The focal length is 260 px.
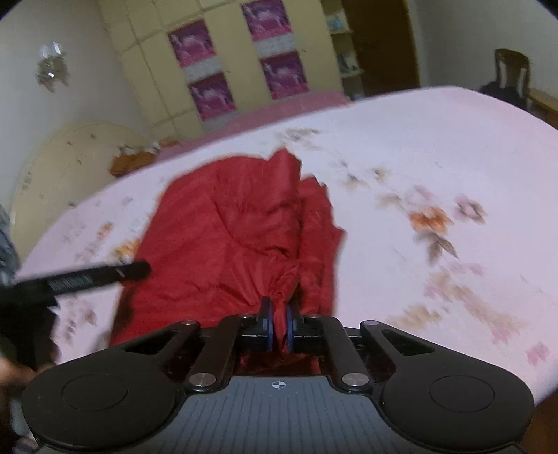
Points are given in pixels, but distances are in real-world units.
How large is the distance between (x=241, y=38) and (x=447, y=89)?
6.623ft

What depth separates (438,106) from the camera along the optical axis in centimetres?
56.4

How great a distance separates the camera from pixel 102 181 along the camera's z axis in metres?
1.536

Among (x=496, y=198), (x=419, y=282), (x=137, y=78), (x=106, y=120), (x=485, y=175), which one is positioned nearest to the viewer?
(x=419, y=282)

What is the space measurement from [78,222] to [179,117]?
2001 millimetres

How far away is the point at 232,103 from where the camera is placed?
7.435ft

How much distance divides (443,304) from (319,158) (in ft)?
1.212

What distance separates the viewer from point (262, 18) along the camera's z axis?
1.726 m

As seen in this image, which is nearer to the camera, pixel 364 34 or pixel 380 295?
pixel 380 295

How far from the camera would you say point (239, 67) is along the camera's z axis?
2.035 m

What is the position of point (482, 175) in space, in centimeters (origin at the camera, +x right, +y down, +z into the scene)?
(33.2, -10.9, 32.2)

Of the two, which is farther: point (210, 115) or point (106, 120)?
point (210, 115)

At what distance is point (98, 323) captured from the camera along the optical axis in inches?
12.79

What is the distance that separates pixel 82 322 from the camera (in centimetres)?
33.5

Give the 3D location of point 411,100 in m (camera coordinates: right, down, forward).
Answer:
(0.407, -0.438, 0.643)

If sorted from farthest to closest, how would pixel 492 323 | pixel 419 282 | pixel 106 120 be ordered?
pixel 106 120, pixel 419 282, pixel 492 323

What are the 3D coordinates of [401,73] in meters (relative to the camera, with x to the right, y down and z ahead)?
(1.455, -2.014, 2.389)

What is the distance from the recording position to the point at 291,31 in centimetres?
183.4

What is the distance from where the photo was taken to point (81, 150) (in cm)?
133.1

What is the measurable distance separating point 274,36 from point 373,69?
4.060ft

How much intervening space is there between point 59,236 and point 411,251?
1.036 meters

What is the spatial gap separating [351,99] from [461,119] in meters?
2.431
